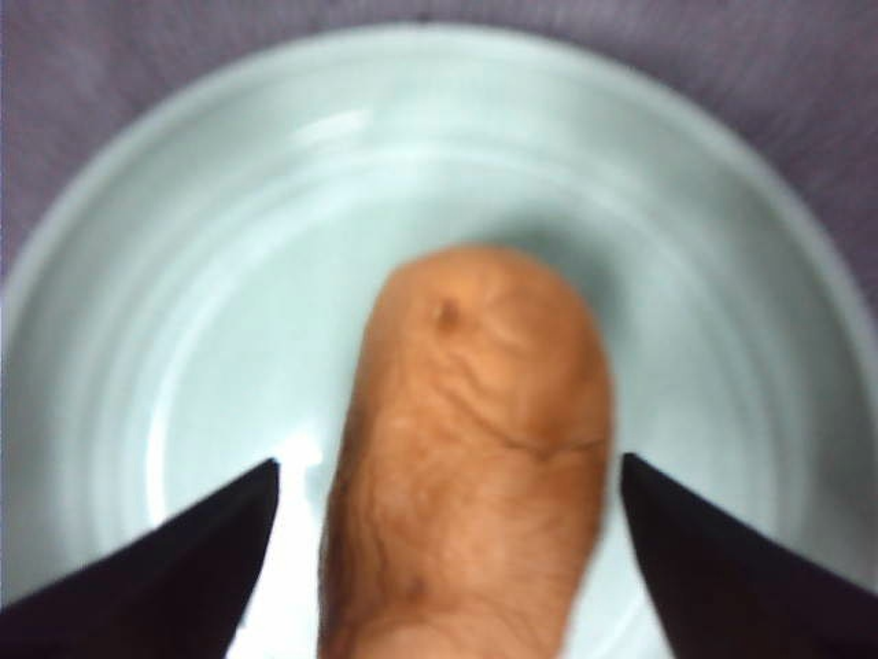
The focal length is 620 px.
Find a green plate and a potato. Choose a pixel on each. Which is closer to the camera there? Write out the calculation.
Green plate: at (190, 294), depth ≈ 14.8 cm
Potato: at (468, 494), depth ≈ 10.0 cm
Compare the depths: 10.0 < 14.8
Closer: potato
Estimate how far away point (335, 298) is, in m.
0.149
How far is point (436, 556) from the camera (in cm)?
10.0
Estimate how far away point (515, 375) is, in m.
0.105
